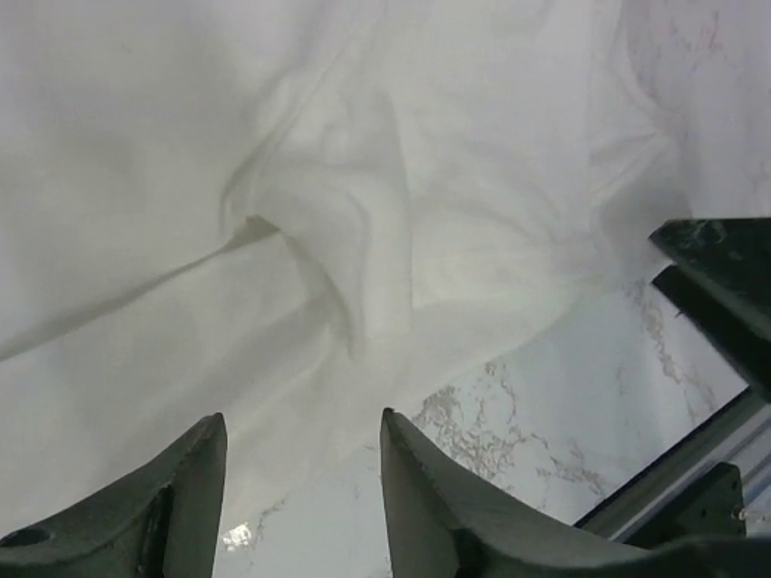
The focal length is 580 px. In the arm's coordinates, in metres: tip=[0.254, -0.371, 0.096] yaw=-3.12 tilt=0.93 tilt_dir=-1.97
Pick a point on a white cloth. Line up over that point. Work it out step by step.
White cloth: pixel (123, 221)
Spot straight below the gripper: (200, 396)
Offset right in the image: about -0.029 m
Offset up in the image: about 0.063 m
Image right, in the arm's axes = (cos(yaw), sin(yaw)) = (cos(-3.12), sin(-3.12)) = (-1.000, -0.022)
Image up, in the arm's axes = (-sin(yaw), cos(yaw)) = (0.022, -1.000)
Move = offset right * image right + offset up * image up = -0.029 * (-1.000, -0.022) + 0.063 * (0.022, -1.000) = (0.030, -0.062) m
New position = tip + move = (0.254, -0.371) + (0.030, -0.062) = (0.284, -0.433) m
Distance to move = sqrt(0.030^2 + (-0.062)^2) = 0.069 m
Lined up already (within 0.02 m)? 0.069 >= 0.02, so no
